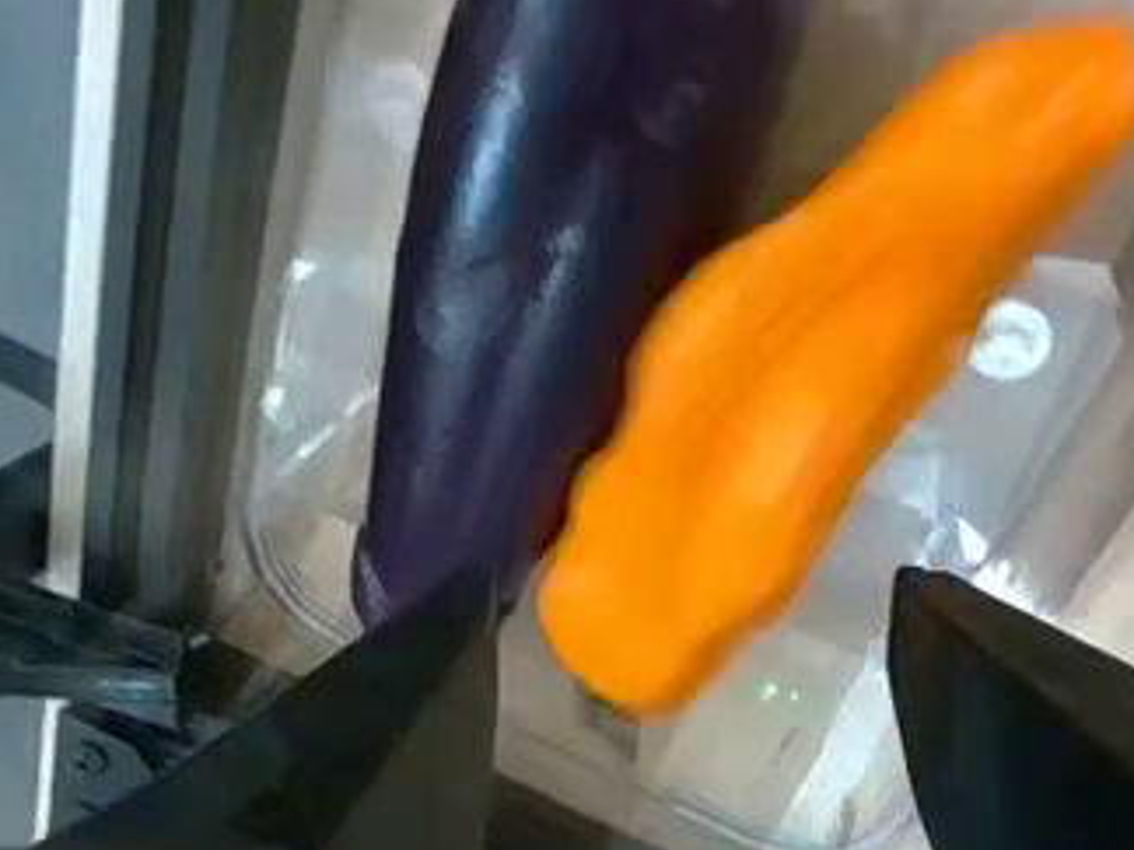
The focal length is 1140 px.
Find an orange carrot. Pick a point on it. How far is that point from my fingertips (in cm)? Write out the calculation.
Where the fingertips would meet: pixel (699, 614), depth ~ 11.0 cm
Orange carrot: pixel (845, 302), depth ~ 14.0 cm
Forward = object depth - fingertip depth = 14.0 - 11.0 = 3.0 cm
Right of the fingertips ~ 2.1 cm
Down from the fingertips ~ -3.3 cm
Straight-line distance = sqrt(forward**2 + right**2 + down**2) = sqrt(3.0**2 + 2.1**2 + (-3.3)**2) = 4.9 cm
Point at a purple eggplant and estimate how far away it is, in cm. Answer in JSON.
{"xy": [568, 194], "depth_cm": 14.4}
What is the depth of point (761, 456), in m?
0.148
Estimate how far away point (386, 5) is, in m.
0.184
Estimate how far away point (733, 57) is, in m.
0.135
